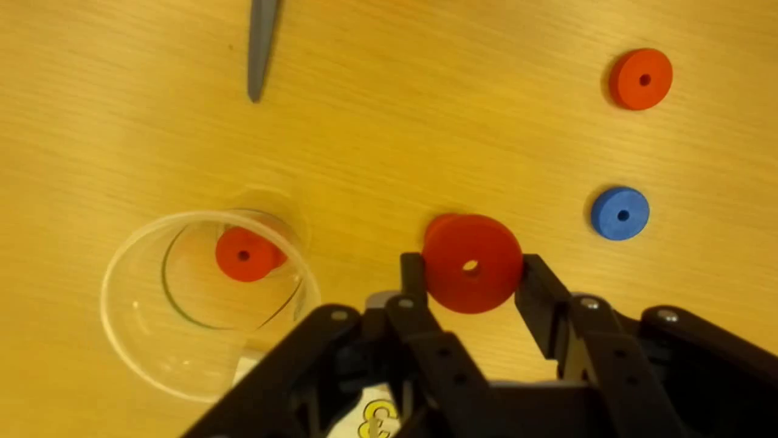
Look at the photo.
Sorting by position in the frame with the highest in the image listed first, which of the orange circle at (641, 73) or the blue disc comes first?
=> the orange circle
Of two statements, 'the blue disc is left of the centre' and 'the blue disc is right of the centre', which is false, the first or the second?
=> the first
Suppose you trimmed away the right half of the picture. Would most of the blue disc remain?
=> no
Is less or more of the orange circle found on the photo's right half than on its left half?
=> more
